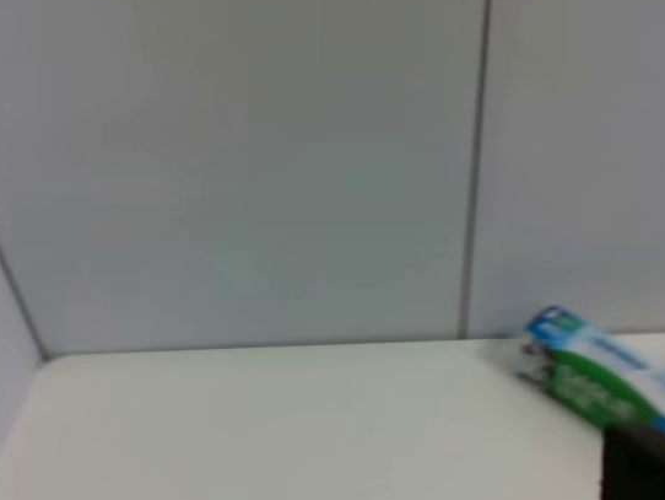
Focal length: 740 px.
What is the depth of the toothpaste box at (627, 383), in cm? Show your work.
Physical span ≈ 6.4 cm
Edges: (602, 427), (643, 358)
Span in pixels = √((643 − 602)² + (427 − 358)²) = 80 px
Distance from the camera = focal length × physical span ÷ span in pixels = 740 × 6.4 ÷ 80 = 59.2 cm
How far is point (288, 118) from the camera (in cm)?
55.3
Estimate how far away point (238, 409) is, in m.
0.64
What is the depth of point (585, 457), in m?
0.58
